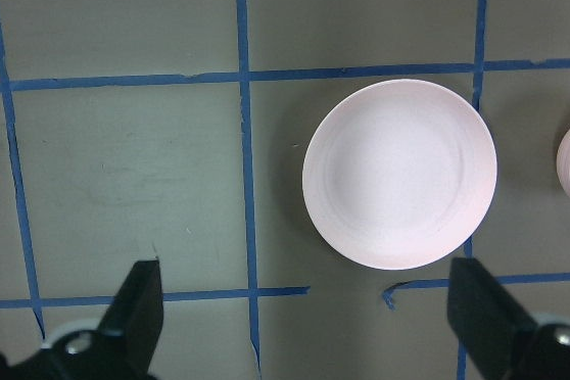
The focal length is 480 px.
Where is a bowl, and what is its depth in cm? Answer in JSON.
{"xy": [400, 165], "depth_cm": 50.1}
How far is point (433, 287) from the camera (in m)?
0.54
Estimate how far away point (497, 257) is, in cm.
53.1
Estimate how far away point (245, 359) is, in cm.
54.6
